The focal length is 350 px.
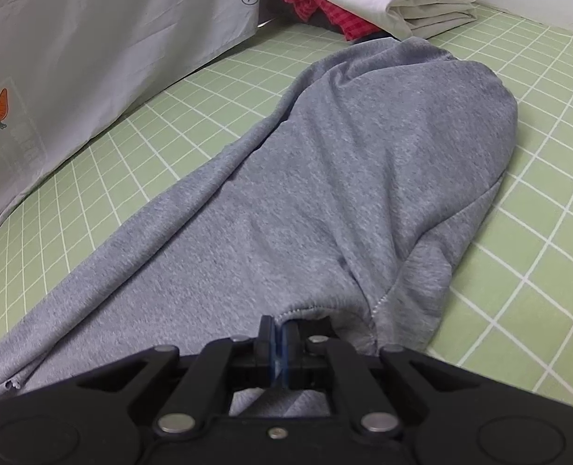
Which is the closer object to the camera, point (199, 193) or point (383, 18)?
point (199, 193)

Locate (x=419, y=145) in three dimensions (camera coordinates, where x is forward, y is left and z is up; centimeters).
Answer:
(22.2, -9.2, 6.0)

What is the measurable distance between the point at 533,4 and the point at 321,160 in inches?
19.81

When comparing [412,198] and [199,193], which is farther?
[199,193]

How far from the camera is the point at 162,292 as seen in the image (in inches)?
9.71

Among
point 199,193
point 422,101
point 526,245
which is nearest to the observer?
point 526,245

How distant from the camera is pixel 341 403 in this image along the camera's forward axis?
0.064m

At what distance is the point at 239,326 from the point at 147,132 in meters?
0.337

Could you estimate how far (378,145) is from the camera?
0.798 feet

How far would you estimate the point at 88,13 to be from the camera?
0.371 metres

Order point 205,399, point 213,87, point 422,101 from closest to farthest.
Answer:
point 205,399 < point 422,101 < point 213,87

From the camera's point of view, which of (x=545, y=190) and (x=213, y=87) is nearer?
(x=545, y=190)

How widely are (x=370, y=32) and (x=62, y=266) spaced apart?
47.4 cm

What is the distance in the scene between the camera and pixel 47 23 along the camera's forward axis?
340 millimetres

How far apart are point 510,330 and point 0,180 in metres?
0.686

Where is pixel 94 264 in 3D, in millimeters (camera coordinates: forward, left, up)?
(275, 171, -28)

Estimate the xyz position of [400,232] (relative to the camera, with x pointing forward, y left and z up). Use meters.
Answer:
(0.200, -0.068, 0.000)

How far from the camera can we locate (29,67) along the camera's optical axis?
36.3 cm

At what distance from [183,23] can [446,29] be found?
1.304ft

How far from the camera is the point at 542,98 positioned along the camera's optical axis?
0.270 metres

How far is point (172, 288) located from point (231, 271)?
0.050 m

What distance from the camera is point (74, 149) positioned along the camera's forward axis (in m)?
0.471

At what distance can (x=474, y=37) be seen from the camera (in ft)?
1.226
